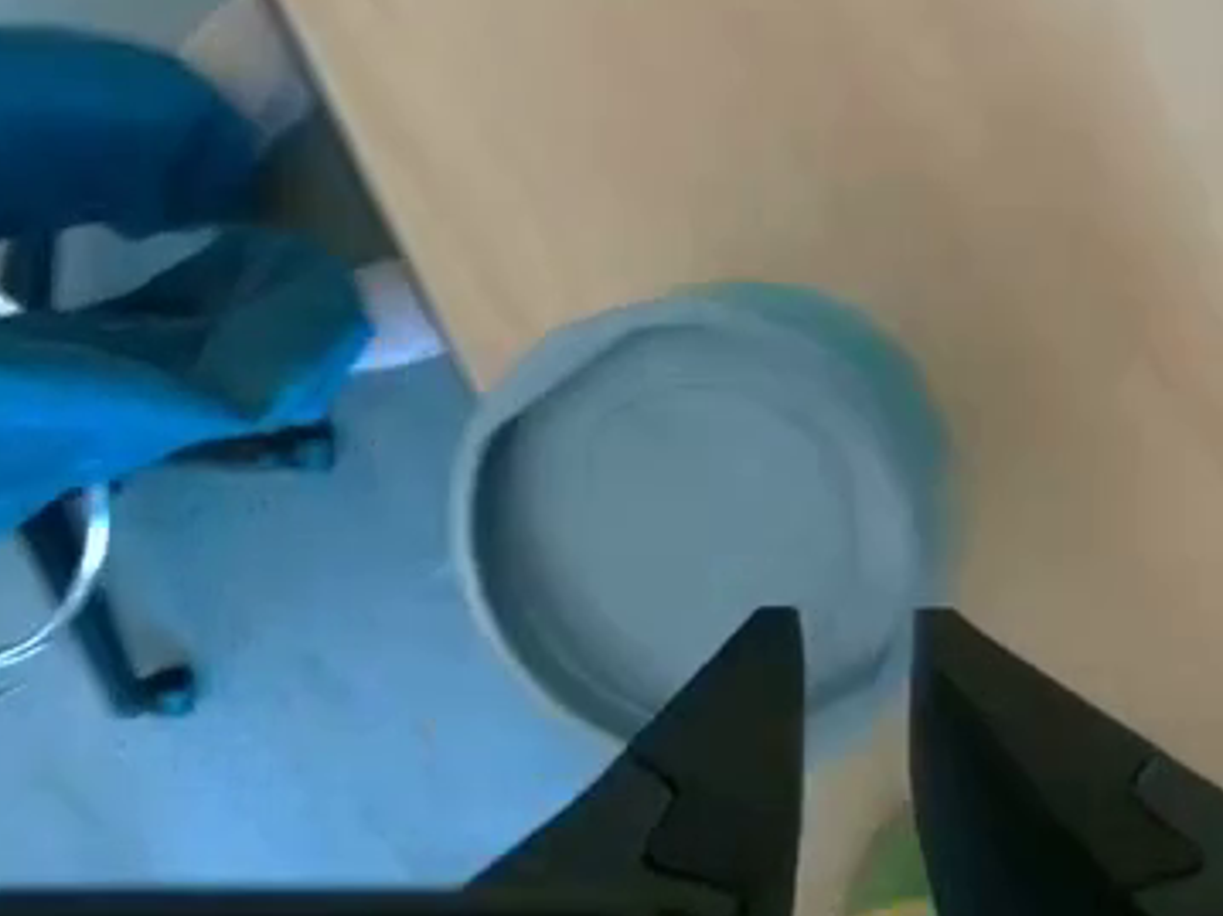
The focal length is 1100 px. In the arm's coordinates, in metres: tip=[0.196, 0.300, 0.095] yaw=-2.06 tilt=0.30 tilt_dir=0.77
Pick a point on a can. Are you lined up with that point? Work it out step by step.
Can: at (696, 529)
Where the gripper would land: (910, 555)
Offset right in the picture ≈ -0.027 m
Offset up in the picture ≈ 0.002 m
Picture right, in the arm's axes = (cos(yaw), sin(yaw)) = (cos(-2.06), sin(-2.06)) = (-0.470, -0.883)
Picture up, in the arm's axes = (-sin(yaw), cos(yaw)) = (0.883, -0.470)
Move = offset right × picture right + offset up × picture up = -0.027 × (-0.470, -0.883) + 0.002 × (0.883, -0.470) = (0.014, 0.023) m
Target = tip + move = (0.196, 0.300) + (0.014, 0.023) = (0.210, 0.323) m
Distance to move = √(0.014² + 0.023²) = 0.027 m
Lined up (within 0.02 m)? 0.027 ≥ 0.02, so no
